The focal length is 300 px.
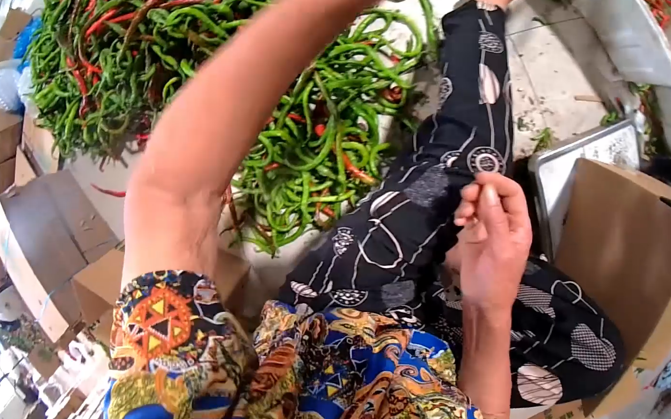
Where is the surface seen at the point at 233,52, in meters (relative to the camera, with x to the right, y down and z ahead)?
(-0.062, -0.101, 0.160)

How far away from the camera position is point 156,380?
0.388 feet

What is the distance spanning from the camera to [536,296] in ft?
1.15

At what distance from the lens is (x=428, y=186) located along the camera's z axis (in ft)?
1.00

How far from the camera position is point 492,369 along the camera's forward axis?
261mm

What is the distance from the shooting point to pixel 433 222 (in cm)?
31.5

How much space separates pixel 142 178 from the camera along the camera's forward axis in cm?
17.9

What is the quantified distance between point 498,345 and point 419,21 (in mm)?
559

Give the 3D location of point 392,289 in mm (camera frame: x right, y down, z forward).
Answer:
(72, 99, 354)

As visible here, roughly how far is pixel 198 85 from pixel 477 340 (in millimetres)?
348

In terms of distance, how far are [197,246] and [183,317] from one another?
0.208 ft

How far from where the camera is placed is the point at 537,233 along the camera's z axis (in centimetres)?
53.3

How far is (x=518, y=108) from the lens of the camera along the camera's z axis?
19.53 inches

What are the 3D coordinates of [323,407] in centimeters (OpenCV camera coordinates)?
(-0.7, 13.8, 17.3)

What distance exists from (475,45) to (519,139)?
0.997ft

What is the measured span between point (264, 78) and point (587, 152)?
597 millimetres

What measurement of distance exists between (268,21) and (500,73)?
0.944ft

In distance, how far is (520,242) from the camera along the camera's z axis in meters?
0.23
